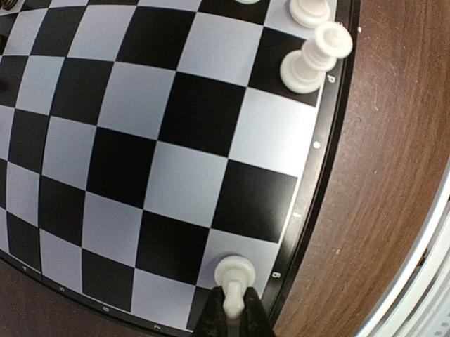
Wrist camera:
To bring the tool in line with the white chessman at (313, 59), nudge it right.
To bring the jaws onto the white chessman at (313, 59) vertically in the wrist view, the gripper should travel 9 cm up.
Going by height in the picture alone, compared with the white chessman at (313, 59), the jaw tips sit lower.
